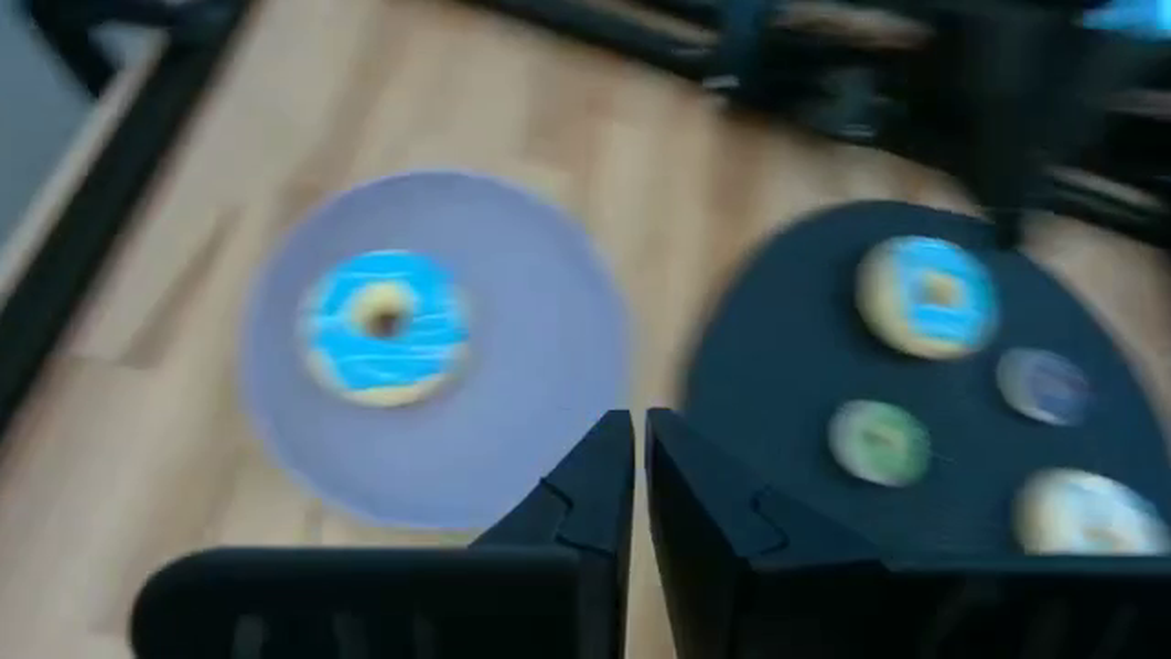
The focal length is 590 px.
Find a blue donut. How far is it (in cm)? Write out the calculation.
Position in the image: (924, 257)
Edges: (938, 241), (951, 343)
Span in pixels = √((951 - 938)² + (343 - 241)²) = 103 px
Actual span ≈ 7.1 cm
Depth = focal length · actual span / span in pixels = 590 · 7.1 / 103 = 40.7 cm
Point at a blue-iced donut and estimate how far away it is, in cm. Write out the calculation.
Position in the image: (385, 312)
Edges: (304, 327), (465, 327)
Span in pixels = 465 - 304 = 161 px
Actual span ≈ 7.8 cm
Depth = focal length · actual span / span in pixels = 590 · 7.8 / 161 = 28.6 cm
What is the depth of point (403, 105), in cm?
37.4
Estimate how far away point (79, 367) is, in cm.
28.8
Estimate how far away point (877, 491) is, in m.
0.362
